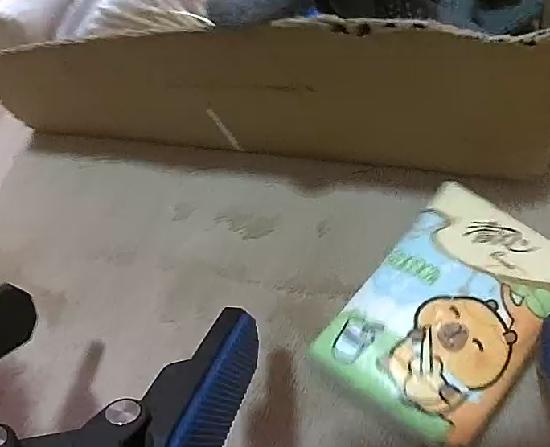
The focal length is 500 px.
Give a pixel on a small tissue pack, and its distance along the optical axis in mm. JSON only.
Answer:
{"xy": [448, 339], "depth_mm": 110}

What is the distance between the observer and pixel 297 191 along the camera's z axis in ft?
0.571

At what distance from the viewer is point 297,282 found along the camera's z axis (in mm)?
159

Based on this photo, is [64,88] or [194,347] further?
[64,88]

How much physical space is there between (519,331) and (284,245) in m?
0.083

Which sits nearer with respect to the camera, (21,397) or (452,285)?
(452,285)

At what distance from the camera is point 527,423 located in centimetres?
11.6

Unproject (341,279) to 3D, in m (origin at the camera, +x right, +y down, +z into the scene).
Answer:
(0.020, 0.018, 0.154)

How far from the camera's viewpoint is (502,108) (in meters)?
0.117

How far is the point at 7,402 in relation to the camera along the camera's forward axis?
0.176 meters

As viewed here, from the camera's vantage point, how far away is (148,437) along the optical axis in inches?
3.23

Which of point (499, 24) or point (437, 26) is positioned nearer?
point (437, 26)

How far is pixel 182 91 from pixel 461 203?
9.7 centimetres

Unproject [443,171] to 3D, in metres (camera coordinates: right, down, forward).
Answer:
(0.055, -0.017, 0.155)

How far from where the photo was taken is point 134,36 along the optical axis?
5.44 inches

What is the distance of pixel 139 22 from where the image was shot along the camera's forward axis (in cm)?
17.1

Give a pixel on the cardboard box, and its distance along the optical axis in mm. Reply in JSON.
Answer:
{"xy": [287, 98], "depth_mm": 145}

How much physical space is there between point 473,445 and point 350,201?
0.289 feet

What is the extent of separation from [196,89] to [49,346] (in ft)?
0.378
